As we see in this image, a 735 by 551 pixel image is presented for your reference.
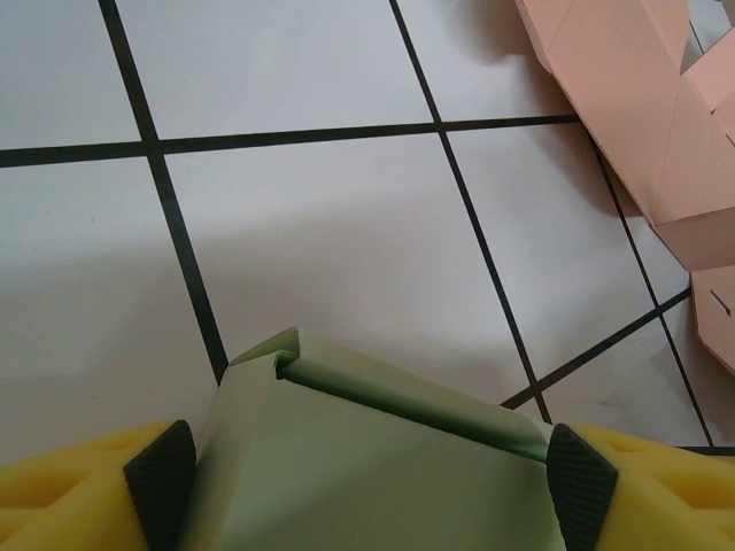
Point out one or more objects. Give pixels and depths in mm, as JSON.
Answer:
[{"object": "pink paper box", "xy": [643, 103], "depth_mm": 252}, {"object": "pale green paper box", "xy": [379, 471], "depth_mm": 77}]

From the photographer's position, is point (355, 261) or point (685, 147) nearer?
point (355, 261)

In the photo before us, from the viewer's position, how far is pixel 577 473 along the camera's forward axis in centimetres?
8.2

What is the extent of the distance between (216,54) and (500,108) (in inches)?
4.55

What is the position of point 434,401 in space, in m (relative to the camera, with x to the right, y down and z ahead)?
(0.014, 0.025, 0.090)

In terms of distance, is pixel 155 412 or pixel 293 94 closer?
pixel 155 412

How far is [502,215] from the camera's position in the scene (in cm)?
17.2

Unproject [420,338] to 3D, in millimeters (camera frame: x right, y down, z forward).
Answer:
(17, 18, 139)

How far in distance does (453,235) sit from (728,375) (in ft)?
0.62

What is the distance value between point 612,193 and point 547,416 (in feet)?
0.40

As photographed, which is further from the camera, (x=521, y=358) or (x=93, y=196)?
(x=521, y=358)

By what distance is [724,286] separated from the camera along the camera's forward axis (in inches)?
9.57

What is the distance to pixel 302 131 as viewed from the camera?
13.5 cm

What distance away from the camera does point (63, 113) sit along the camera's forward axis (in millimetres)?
103

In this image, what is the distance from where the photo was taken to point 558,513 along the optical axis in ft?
0.30

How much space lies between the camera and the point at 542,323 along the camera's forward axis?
170 mm

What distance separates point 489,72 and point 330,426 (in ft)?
0.56

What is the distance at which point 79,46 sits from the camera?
108 millimetres
